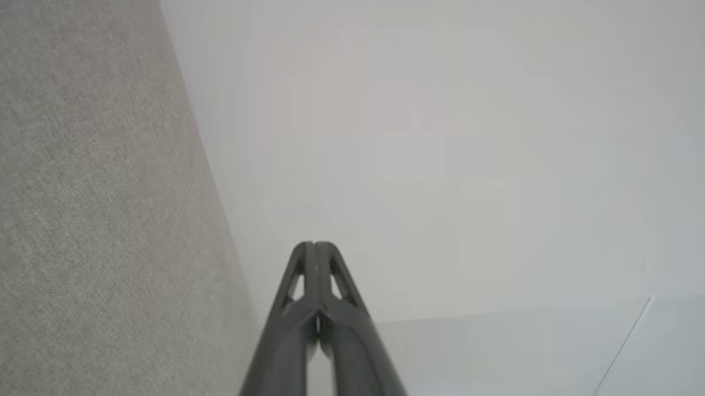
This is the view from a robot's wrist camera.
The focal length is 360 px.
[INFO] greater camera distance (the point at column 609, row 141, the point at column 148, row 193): the point at column 609, row 141
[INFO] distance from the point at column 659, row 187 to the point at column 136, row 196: 66.7 centimeters
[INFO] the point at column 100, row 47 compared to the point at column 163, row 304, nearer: the point at column 100, row 47
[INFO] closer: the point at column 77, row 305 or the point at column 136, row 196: the point at column 77, row 305
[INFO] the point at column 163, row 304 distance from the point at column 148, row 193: 8.5 centimeters
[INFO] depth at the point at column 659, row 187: 54.9 centimeters
